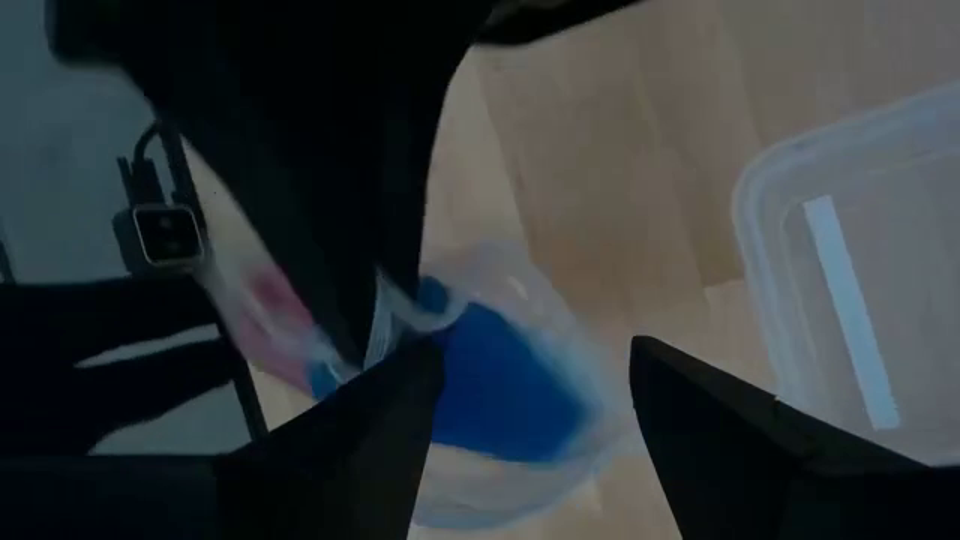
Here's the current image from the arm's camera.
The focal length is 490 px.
the lid left-right relation to gripper - Right
gripper approach distance the lid - 13 cm
